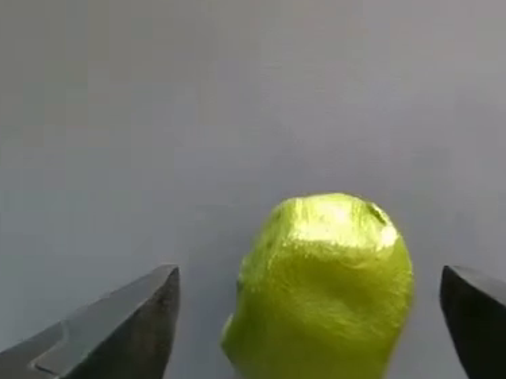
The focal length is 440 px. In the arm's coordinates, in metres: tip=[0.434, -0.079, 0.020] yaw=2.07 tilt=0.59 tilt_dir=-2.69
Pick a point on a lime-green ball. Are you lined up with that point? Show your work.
Lime-green ball: at (320, 305)
Where the gripper would land: (324, 291)
Error right in the image ≈ -0.002 m
Error up in the image ≈ -0.004 m
Image right, in the arm's axes = (cos(yaw), sin(yaw)) = (cos(2.07), sin(2.07)) = (-0.479, 0.878)
Image up, in the arm's axes = (-sin(yaw), cos(yaw)) = (-0.878, -0.479)
Move = error right × image right + error up × image up = -0.002 × (-0.479, 0.878) + (-0.004) × (-0.878, -0.479) = (0.004, 0.000) m
New position = tip + move = (0.434, -0.079) + (0.004, 0.000) = (0.438, -0.079) m
Distance to move = √(0.004² + 0.000²) = 0.004 m
Lined up (within 0.02 m)? 0.004 < 0.02, so yes
